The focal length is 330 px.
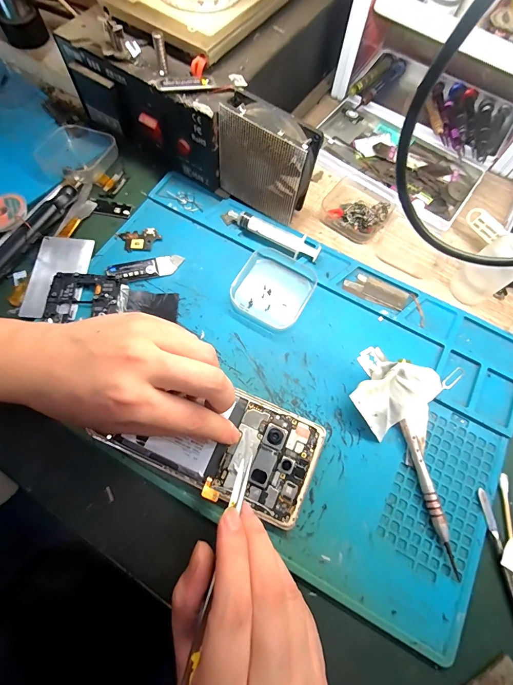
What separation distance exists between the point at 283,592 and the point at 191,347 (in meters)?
0.142

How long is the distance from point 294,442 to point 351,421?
0.050 meters

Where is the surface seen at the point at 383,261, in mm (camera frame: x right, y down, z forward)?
(124, -79, 318)

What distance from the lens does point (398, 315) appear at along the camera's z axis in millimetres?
287

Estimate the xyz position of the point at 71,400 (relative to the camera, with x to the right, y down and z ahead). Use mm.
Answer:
(-109, 34, 191)

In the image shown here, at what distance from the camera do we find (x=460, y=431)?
0.257 m

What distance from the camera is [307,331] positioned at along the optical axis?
0.280m

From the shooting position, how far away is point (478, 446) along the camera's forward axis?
0.830 feet

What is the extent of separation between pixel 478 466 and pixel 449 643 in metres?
0.115

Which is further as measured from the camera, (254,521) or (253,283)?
(253,283)

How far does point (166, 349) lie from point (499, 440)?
0.857 ft

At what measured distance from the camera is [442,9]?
0.958ft

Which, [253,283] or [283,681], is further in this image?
[253,283]

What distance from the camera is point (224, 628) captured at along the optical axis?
14.9 cm

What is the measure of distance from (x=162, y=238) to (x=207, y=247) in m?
0.043

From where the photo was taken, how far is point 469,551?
0.226 metres

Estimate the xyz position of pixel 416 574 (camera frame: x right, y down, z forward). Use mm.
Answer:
(108, 157, 221)

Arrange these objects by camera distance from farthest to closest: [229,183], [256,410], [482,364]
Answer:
[229,183] → [482,364] → [256,410]

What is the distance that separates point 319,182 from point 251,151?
0.357ft

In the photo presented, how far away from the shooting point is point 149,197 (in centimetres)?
32.0

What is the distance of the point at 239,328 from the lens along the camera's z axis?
278 millimetres

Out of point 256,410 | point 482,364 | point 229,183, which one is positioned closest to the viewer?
point 256,410

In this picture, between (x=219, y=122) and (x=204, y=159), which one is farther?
(x=204, y=159)
